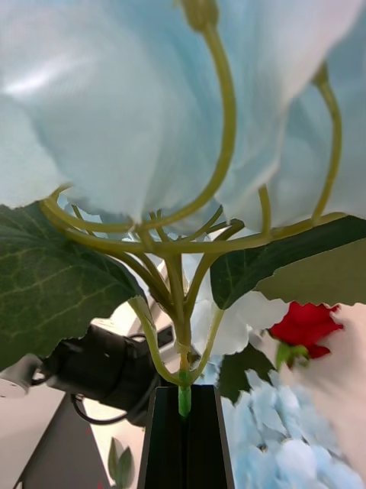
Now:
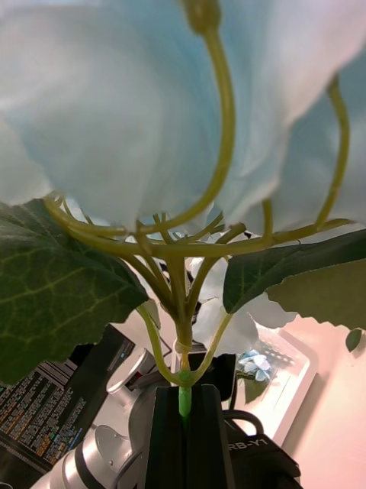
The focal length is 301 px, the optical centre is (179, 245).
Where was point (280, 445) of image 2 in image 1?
hidden
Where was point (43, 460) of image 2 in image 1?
out of view
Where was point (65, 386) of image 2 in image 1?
out of view
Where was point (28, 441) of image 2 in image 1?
out of view
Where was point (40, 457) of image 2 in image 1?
out of view
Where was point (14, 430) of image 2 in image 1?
out of view
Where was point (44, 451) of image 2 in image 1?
out of view
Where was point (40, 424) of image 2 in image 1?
out of view
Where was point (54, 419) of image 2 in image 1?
out of view
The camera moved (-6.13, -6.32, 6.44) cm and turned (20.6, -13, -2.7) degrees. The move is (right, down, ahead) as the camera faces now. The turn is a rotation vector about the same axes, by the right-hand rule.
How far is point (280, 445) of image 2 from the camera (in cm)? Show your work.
Same point in image 1: hidden, so can't triangulate
Depth by eye ≈ 49.9 cm
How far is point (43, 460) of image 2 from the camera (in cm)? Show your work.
Same point in image 1: out of view, so can't triangulate
Depth by eye ≈ 148.0 cm
